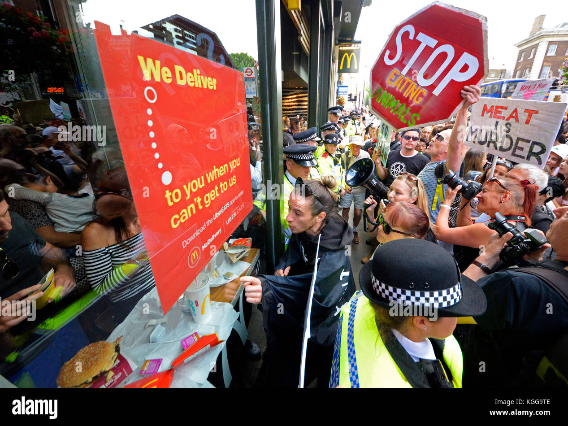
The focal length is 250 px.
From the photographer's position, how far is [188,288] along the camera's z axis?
4.86 feet

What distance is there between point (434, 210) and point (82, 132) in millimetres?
3517

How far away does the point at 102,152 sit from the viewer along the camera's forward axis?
1.73m

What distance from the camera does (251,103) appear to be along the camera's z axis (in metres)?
1.80

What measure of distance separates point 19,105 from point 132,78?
1.45 metres

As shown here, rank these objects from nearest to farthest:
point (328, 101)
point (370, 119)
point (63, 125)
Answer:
point (63, 125)
point (370, 119)
point (328, 101)

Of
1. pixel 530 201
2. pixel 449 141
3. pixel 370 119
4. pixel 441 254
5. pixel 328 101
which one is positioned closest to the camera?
pixel 441 254

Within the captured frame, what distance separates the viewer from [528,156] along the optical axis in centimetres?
232

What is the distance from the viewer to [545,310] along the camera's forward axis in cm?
123

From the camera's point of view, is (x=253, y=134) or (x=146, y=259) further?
(x=253, y=134)

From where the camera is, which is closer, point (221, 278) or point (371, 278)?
point (371, 278)

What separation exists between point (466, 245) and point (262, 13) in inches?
99.3

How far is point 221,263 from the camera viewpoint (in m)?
2.15

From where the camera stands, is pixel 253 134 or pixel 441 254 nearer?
pixel 441 254

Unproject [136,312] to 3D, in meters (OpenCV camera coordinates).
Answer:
(-0.96, 0.65, 1.59)

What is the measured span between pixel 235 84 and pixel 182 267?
107 cm

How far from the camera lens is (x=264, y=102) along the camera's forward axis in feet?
6.62

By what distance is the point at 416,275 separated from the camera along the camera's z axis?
0.99 metres

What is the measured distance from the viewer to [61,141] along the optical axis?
1884 millimetres

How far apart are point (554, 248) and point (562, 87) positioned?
77.6 ft

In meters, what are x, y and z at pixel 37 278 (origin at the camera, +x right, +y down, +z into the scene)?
(-1.35, 0.36, 1.34)

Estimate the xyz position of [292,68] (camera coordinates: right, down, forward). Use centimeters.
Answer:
(24, -416, 715)

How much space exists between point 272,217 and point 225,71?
133 cm
